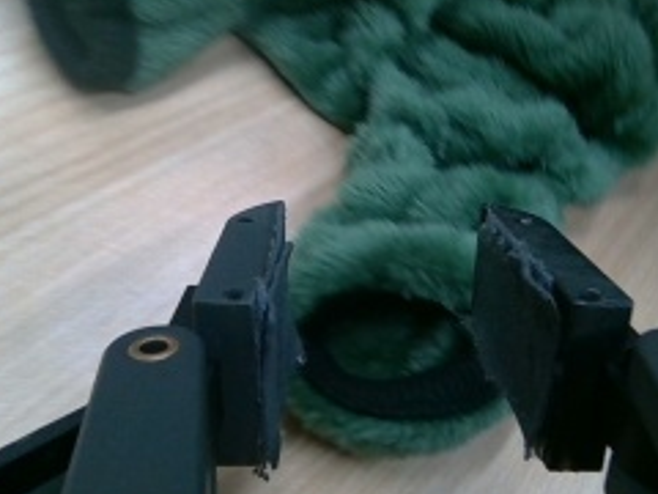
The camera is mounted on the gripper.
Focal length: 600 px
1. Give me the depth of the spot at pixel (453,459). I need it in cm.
12.4 cm
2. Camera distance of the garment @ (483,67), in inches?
7.1 in
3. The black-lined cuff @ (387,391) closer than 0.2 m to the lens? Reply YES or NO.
YES
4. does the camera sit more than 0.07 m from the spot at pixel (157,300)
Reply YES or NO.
YES
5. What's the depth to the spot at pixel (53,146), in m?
0.132 m
